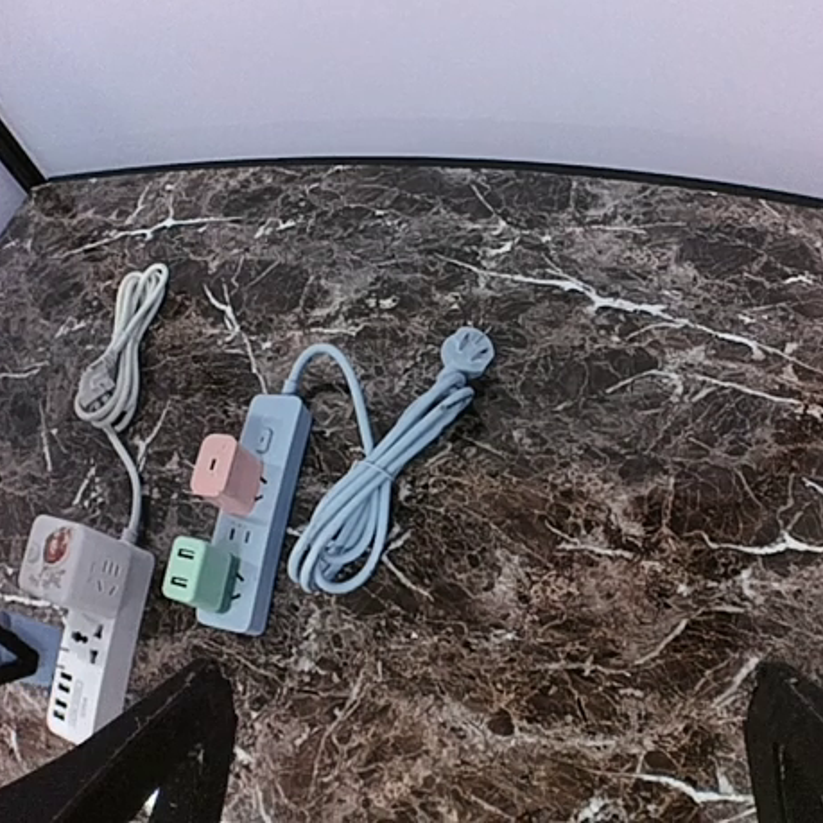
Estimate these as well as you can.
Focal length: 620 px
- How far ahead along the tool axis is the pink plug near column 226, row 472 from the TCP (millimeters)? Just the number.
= 243
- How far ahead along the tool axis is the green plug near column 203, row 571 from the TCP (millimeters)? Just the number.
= 192
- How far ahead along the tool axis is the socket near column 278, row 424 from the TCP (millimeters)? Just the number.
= 311
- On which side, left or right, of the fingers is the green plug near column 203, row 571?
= left
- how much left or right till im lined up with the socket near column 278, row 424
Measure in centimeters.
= left: 15.4
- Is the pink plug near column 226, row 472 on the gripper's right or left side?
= left
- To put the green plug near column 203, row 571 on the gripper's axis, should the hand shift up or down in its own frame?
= down
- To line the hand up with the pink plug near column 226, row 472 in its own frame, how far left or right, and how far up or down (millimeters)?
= left: 168, down: 113
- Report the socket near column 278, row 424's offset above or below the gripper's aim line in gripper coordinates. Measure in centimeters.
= down: 11.5
